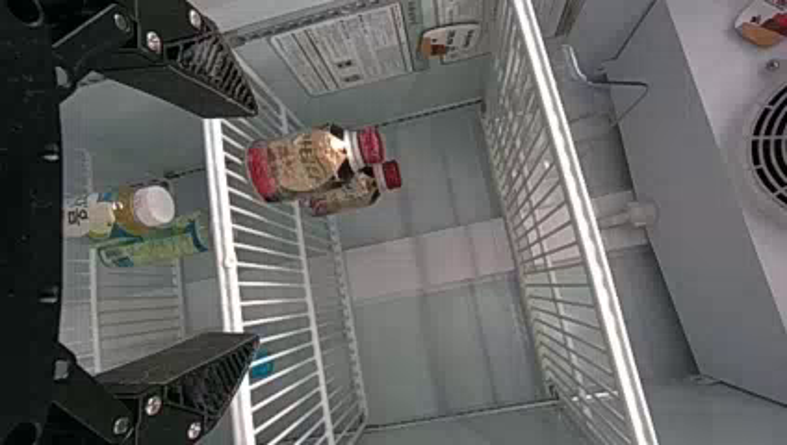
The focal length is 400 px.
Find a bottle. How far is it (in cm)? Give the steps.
Position in the image: (301, 164)
Opposite edges: (250, 176), (383, 145)
Size in the image = √((383 − 250)² + (176 − 145)²) = 137 px
Physical size ≈ 13.2 cm
Depth = focal length × physical size ÷ size in the image = 400 × 13.2 ÷ 137 = 38.5 cm
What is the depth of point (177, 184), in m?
0.700
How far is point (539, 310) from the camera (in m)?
0.573
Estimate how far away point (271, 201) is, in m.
0.406
